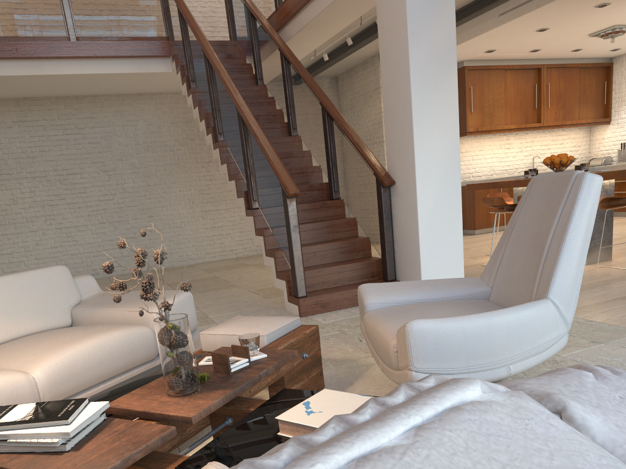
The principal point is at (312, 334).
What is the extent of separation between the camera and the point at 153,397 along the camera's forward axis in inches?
74.8

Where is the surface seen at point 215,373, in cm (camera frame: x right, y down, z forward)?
(-38, 16, 209)

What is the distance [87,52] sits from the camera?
6.98 m

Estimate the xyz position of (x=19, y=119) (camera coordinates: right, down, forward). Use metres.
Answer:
(-4.46, -3.27, 8.11)

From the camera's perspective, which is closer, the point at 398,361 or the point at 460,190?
the point at 398,361

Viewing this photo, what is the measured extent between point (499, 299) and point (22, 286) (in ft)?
8.75

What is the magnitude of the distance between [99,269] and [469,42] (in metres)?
6.70

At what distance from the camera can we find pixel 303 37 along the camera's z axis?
21.5ft

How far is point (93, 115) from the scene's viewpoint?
8483 millimetres

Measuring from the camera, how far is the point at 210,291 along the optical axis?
6.42 meters

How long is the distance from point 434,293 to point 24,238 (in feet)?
25.7

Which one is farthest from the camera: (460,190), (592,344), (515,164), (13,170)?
(515,164)

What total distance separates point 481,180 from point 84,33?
632cm

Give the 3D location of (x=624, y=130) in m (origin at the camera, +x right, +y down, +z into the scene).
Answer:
(5.76, -3.76, 9.85)

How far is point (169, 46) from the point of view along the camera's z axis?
734cm

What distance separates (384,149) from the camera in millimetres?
8880

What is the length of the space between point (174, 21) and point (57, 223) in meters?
3.65

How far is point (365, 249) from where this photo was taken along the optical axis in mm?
5241

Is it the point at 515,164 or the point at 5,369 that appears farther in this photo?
the point at 515,164

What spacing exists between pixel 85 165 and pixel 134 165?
76 cm

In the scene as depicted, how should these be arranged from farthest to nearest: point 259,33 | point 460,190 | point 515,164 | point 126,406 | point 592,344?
point 515,164 → point 259,33 → point 460,190 → point 592,344 → point 126,406

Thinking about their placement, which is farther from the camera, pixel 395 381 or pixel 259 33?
pixel 259 33

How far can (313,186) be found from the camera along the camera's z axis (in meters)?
5.69
